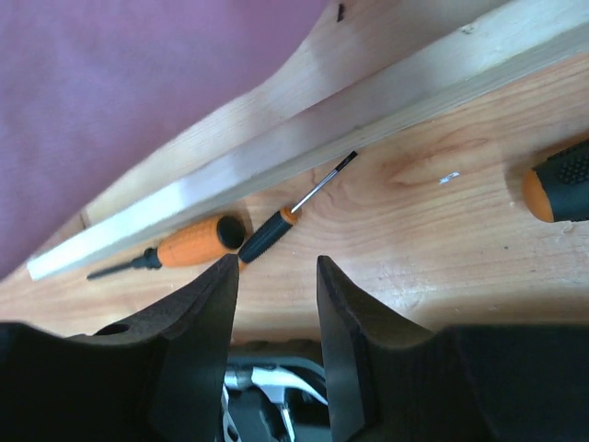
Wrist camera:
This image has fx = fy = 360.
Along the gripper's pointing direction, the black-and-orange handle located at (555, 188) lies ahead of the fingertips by 0.01 meters.
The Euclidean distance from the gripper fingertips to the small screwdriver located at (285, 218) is 0.06 meters.
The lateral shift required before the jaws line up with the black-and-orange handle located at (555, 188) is 0.10 meters to the right.
